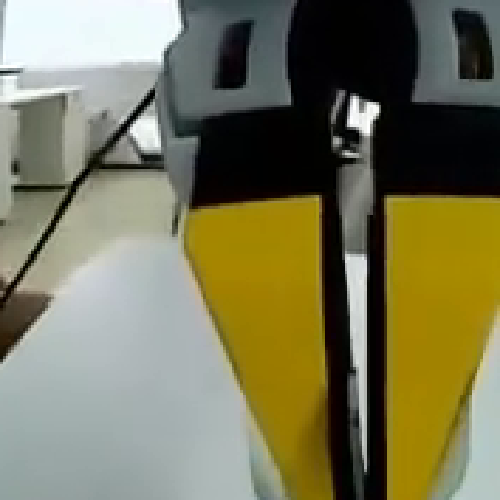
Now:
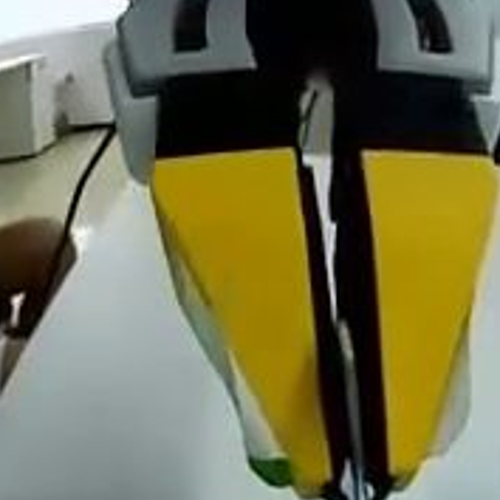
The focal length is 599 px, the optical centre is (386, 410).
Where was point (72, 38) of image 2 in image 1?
[109, 74]
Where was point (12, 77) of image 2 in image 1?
[48, 106]
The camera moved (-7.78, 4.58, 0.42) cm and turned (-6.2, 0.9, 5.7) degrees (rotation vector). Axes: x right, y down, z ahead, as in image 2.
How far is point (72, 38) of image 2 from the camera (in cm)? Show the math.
In image 1: (109, 74)
Lens distortion: too large to triangulate
Depth ≈ 323.7 cm
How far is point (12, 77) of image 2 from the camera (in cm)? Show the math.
In image 1: (48, 106)
Lens distortion: too large to triangulate
Depth ≈ 286.2 cm
